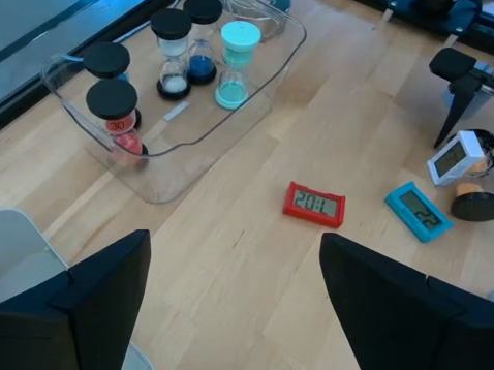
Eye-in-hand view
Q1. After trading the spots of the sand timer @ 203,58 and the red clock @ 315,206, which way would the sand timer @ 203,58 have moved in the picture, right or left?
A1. right

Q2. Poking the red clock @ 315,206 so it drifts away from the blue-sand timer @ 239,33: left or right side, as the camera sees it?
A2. left

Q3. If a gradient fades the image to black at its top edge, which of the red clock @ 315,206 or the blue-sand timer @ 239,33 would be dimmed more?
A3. the blue-sand timer

